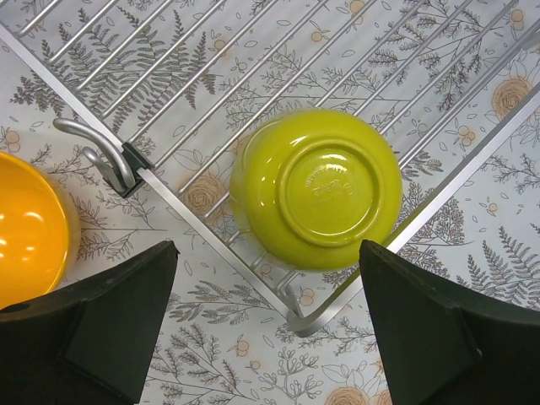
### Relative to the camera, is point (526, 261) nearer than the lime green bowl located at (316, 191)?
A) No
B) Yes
A)

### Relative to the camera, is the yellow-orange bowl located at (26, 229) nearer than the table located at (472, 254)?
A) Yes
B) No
A)

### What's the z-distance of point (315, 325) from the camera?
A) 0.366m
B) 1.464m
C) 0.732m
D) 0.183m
D)

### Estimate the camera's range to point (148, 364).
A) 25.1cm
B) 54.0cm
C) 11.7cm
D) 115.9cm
C)

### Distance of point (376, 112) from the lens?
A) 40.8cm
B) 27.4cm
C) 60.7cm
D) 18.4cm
B)

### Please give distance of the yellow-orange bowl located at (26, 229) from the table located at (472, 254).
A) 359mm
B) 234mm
A)

